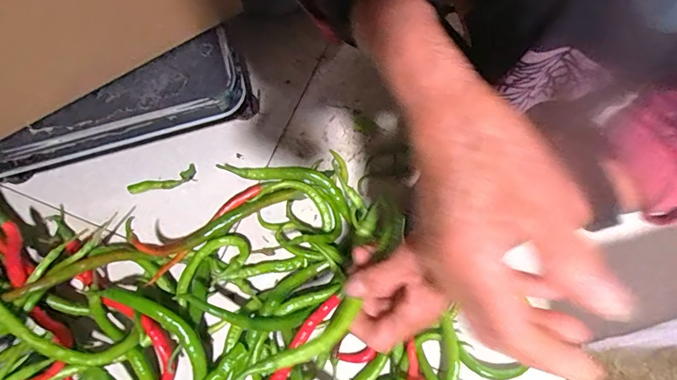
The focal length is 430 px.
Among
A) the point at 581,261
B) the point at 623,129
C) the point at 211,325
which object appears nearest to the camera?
the point at 581,261

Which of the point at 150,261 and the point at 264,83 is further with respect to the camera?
the point at 264,83

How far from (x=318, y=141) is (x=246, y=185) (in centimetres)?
11.3

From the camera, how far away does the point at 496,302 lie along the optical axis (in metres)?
0.187

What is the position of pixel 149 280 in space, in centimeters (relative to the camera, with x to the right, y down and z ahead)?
(-22.1, 10.6, 50.4)

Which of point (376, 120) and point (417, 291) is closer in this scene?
point (417, 291)

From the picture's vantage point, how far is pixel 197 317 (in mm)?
479

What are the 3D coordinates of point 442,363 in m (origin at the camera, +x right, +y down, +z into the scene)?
(0.117, 0.196, 0.484)

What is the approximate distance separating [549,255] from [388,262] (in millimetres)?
147

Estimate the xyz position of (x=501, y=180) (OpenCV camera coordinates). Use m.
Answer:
(0.069, -0.004, 0.182)

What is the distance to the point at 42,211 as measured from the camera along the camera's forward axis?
1.879 ft

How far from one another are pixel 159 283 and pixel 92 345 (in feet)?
0.358

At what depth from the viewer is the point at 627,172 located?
0.285 m

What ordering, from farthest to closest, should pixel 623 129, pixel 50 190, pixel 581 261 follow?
1. pixel 50 190
2. pixel 623 129
3. pixel 581 261

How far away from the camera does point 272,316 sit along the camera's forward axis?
477 millimetres

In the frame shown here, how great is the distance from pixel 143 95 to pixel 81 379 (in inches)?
12.83

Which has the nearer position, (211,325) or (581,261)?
(581,261)

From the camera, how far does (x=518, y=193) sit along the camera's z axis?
18.1 cm

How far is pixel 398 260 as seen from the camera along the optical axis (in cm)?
31.3

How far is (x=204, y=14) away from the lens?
20.03 inches

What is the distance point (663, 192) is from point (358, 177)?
0.343 meters

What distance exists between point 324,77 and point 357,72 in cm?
4.8

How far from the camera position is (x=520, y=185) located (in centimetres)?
18.1
